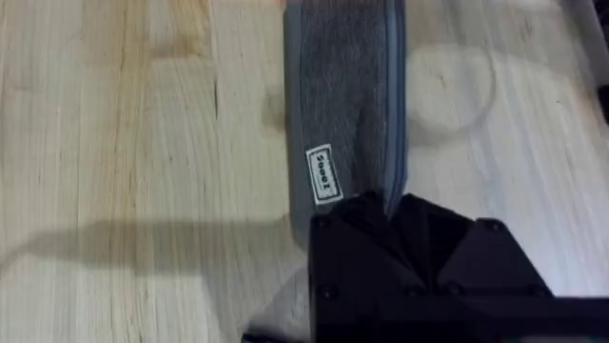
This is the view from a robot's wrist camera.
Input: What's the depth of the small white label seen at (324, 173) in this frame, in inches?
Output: 9.1
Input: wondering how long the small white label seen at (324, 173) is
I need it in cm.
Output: 3.8
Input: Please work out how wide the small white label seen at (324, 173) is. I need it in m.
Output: 0.018
